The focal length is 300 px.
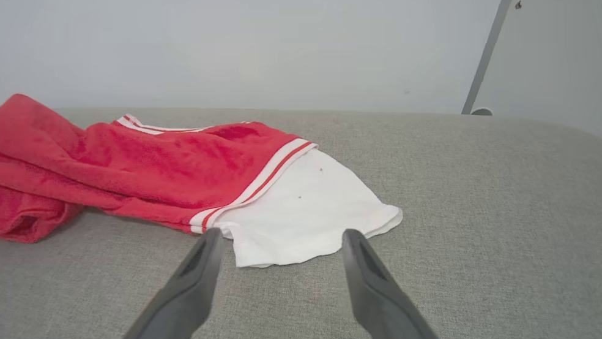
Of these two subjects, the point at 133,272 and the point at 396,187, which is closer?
the point at 133,272

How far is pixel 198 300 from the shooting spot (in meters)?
0.08

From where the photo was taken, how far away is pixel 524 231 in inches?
9.67

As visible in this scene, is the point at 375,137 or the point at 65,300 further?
the point at 375,137

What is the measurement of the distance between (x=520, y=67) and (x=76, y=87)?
33.87 inches

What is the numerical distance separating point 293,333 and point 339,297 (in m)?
0.04

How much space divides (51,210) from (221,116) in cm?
22.5

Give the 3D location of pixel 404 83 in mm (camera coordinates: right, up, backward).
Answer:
(181, 150, -553)

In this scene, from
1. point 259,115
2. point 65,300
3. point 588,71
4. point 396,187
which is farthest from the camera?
point 588,71

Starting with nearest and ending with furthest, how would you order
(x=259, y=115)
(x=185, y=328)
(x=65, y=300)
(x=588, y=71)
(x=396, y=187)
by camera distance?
(x=185, y=328)
(x=65, y=300)
(x=396, y=187)
(x=259, y=115)
(x=588, y=71)

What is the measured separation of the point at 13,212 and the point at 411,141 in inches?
14.91

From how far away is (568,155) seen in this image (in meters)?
0.33

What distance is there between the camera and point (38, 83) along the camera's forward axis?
0.62m

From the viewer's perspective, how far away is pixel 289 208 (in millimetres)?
257

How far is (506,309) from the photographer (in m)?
0.20

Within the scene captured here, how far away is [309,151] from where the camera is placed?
1.007 ft

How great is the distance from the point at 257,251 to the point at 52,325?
0.506 ft

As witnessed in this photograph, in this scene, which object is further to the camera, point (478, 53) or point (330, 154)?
point (478, 53)

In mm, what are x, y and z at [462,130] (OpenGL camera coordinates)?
(186, 45, -363)

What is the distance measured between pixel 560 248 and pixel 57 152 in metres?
0.40

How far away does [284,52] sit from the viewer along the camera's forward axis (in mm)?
538

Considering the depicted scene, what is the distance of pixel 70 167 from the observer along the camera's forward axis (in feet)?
0.74

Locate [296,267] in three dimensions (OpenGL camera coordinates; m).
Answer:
(-0.003, -0.073, -0.222)
